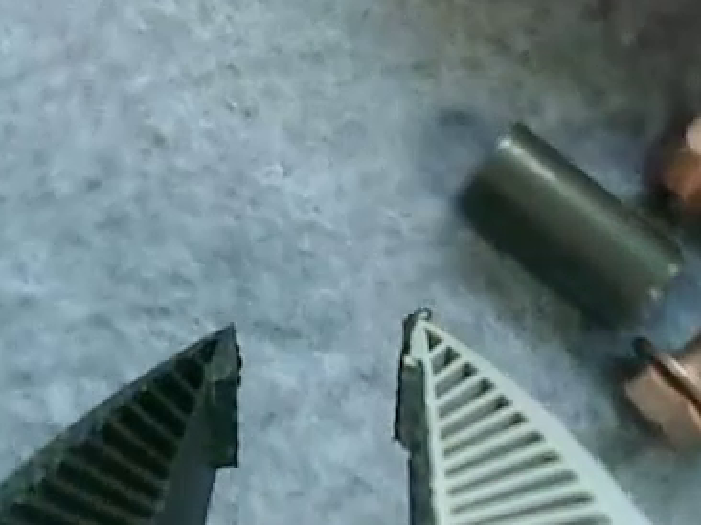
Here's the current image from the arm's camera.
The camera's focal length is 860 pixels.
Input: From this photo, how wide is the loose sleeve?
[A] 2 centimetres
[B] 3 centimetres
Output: A
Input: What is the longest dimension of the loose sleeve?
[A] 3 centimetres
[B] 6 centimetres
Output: A
